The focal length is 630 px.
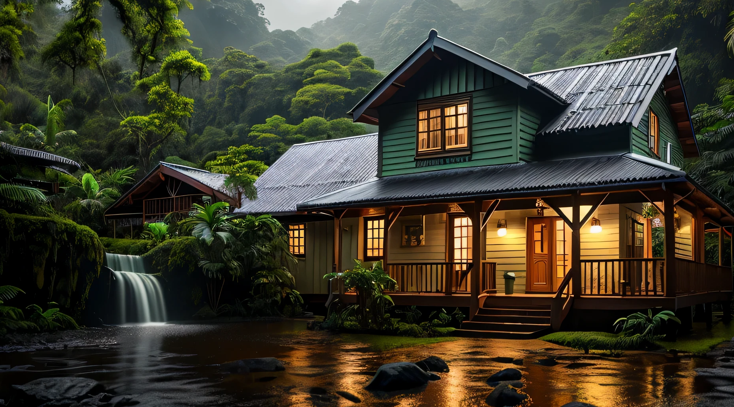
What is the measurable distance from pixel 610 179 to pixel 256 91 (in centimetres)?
4592

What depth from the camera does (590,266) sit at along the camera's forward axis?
48.4 ft

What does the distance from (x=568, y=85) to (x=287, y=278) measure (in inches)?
423

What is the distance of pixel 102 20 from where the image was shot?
7308 cm

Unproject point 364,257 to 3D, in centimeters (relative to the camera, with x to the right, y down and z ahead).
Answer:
(-7, 165, 1945)

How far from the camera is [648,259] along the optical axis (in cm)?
1320

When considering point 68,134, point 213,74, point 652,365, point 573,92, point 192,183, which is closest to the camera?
point 652,365

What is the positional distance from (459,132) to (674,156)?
7.99 metres

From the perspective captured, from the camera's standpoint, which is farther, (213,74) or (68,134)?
(213,74)

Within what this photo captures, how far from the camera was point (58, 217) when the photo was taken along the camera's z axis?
16.2 metres

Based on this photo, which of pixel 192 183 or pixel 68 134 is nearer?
pixel 192 183

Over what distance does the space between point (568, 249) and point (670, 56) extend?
629cm

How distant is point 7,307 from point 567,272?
12735mm

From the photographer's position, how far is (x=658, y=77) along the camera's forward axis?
16.9 m

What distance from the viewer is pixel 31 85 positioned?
53.8 meters

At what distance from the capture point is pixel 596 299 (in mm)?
13864

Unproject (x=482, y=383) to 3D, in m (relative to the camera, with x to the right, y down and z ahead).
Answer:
(1.51, 2.36, 8.26)

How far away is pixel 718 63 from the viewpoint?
119ft

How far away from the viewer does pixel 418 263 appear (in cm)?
1647

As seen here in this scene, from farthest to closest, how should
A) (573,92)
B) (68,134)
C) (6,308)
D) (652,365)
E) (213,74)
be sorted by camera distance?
(213,74), (68,134), (573,92), (6,308), (652,365)

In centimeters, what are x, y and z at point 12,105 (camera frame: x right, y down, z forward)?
(-2650, -732, 4725)

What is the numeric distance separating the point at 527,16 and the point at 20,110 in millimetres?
53703

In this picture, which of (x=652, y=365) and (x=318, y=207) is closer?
(x=652, y=365)
